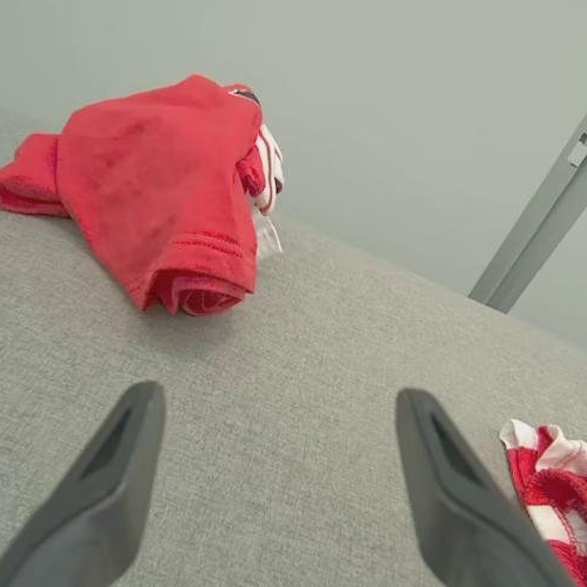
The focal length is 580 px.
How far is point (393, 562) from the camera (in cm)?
23.1
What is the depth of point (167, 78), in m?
0.602
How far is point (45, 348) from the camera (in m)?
0.248
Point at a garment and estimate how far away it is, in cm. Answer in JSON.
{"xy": [153, 171], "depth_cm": 28.0}
